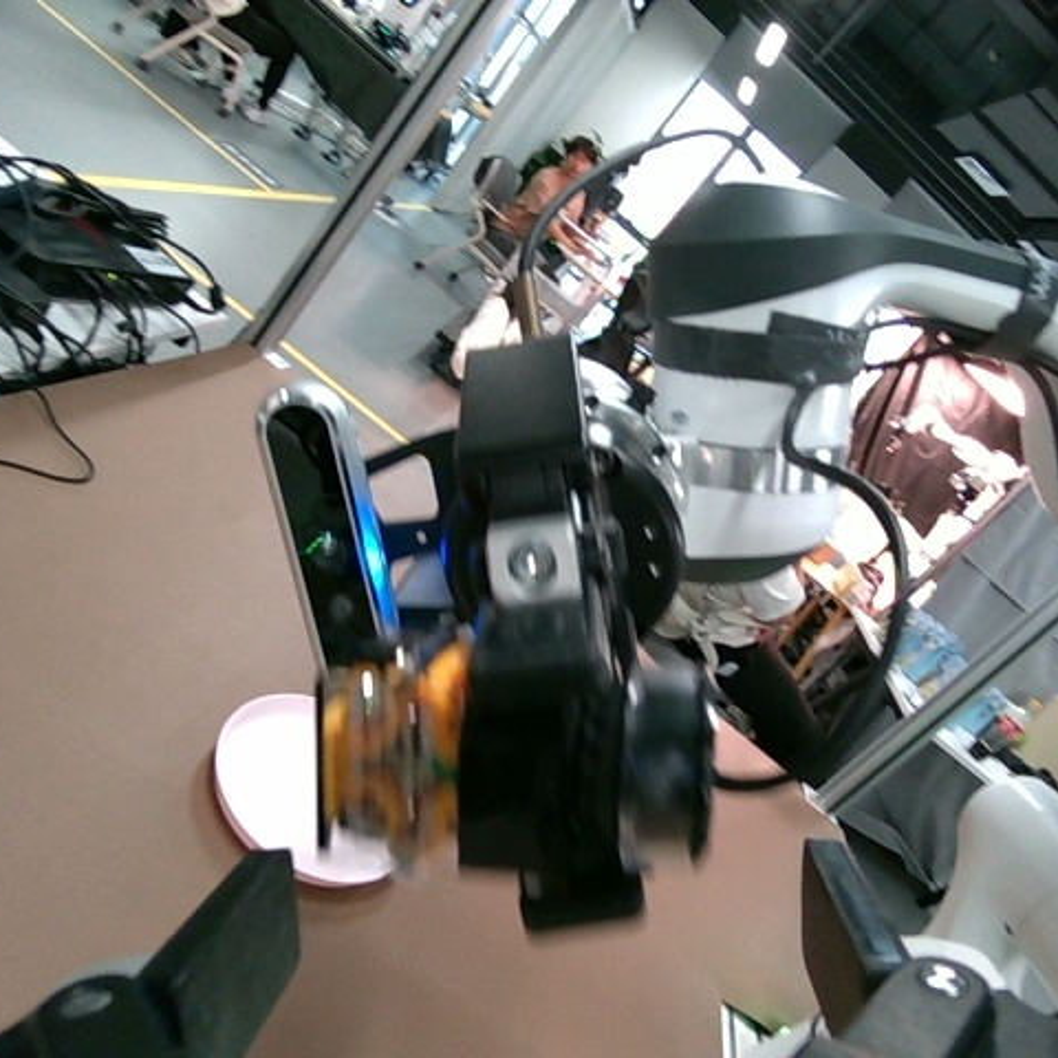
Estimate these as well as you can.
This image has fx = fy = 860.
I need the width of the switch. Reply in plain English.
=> Around 3.7 centimetres, I'd say.
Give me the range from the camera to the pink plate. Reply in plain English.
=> About 68.4 centimetres from the camera.
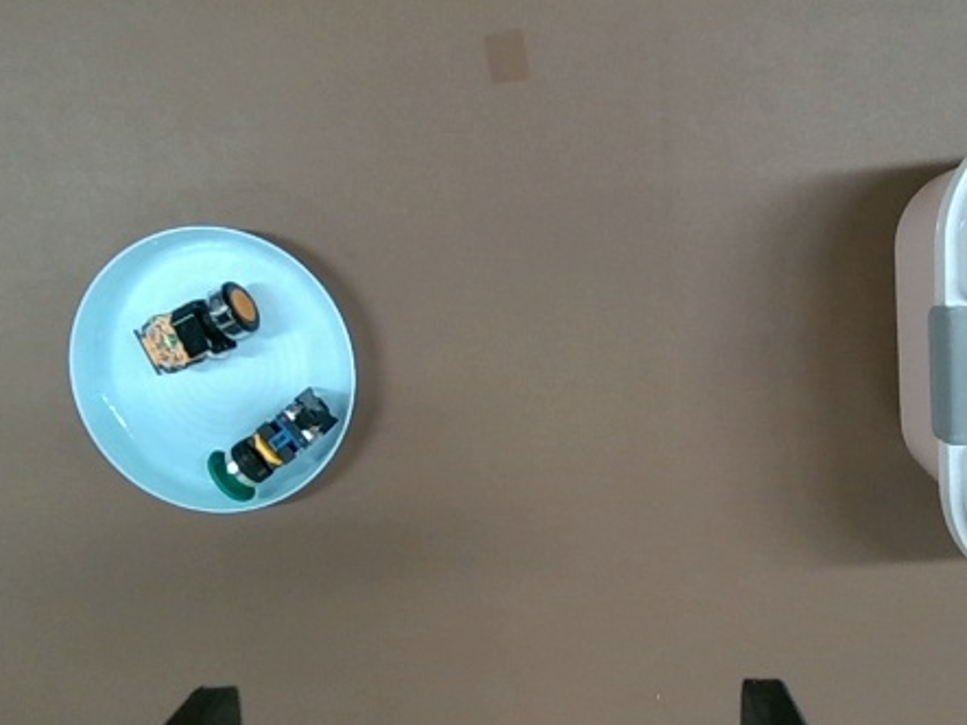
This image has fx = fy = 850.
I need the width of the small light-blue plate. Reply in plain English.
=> Around 18.6 centimetres, I'd say.
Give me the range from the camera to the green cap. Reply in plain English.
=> About 52.4 centimetres from the camera.
